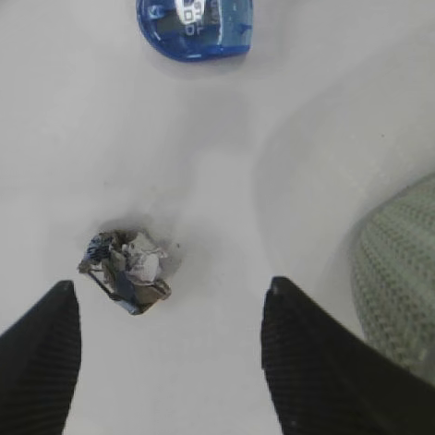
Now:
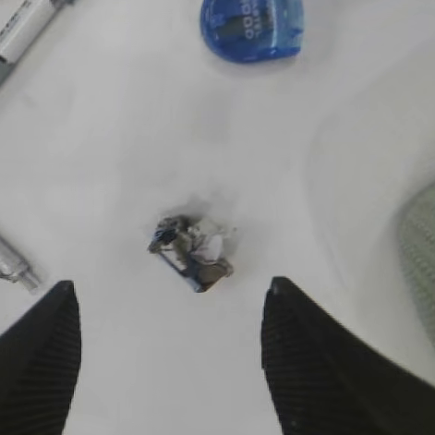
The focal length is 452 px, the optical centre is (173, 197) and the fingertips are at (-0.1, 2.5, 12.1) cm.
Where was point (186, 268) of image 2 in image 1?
[115, 291]
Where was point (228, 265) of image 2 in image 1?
[166, 286]
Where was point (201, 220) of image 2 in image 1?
[137, 237]
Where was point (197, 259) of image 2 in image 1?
[131, 279]
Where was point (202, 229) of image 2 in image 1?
[137, 247]
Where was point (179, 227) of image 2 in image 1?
[114, 244]
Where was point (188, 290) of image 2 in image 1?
[124, 312]
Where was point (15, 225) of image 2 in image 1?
out of view
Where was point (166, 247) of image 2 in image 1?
[96, 268]
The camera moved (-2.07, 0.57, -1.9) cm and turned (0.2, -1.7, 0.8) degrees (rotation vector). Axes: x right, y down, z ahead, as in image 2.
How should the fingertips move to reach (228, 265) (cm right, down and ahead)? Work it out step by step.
Same point in image 1: (166, 286)
Lens distortion: small
Without the rotation = (166, 286) rotated by (-0.2, 1.7, -0.8) degrees = (181, 288)
Disparity in x = 181 - 228 = -47 px
Pixels from centre = 181 - 173 = 8 px
Depth = (focal length * move right - pixels from centre * move ahead) / disparity = (452 * (-2.07) - 8 * (-1.9)) / (-47) = (-935.64 - (-15.2)) / (-47) = -920.44 / (-47) = 19.6 cm
Right of the camera = (x - centre x) * depth / focal length = (228 - 173) * 19.6 / 452 = 2.4 cm
Down from the camera = (y - centre y) * depth / focal length = (265 - 197) * 19.6 / 452 = 2.9 cm
From the fingertips = (right, down, depth) - fingertips = (2.4, 2.9, 19.6) - (-0.1, 2.5, 12.1) = (2.5, 0.4, 7.5) cm
Would the fingertips close on that exact spot? no
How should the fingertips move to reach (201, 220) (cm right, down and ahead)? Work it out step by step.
Same point in image 1: (137, 237)
Lens distortion: small
Without the rotation = (137, 237) rotated by (-0.2, 1.7, -0.8) degrees = (151, 239)
Disparity in x = 151 - 201 = -50 px
Pixels from centre = 151 - 173 = -22 px
Depth = (focal length * move right - pixels from centre * move ahead) / disparity = (452 * (-2.07) - (-22) * (-1.9)) / (-50) = (-935.64 - 41.8) / (-50) = -977.44 / (-50) = 19.5 cm
Right of the camera = (x - centre x) * depth / focal length = (201 - 173) * 19.5 / 452 = 1.2 cm
Down from the camera = (y - centre y) * depth / focal length = (220 - 197) * 19.5 / 452 = 1.0 cm
From the fingertips = (right, down, depth) - fingertips = (1.2, 1.0, 19.5) - (-0.1, 2.5, 12.1) = (1.3, -1.5, 7.4) cm
Would the fingertips close on that exact spot? no
